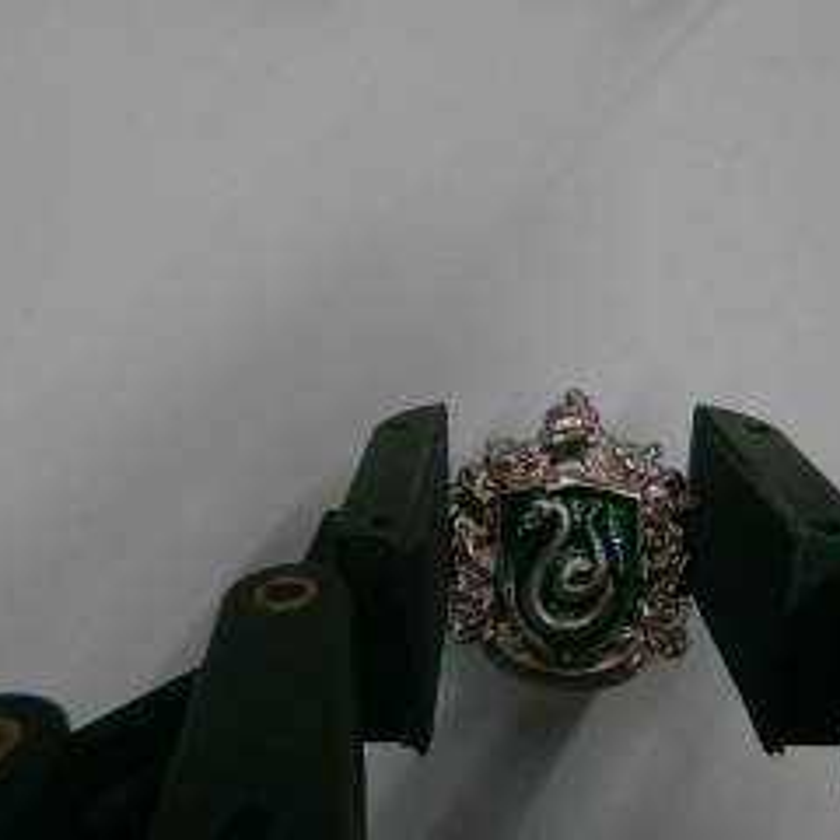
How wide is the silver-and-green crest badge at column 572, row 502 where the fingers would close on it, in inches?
approximately 1.1 inches
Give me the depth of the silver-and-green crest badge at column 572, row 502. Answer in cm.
approximately 8.8 centimetres
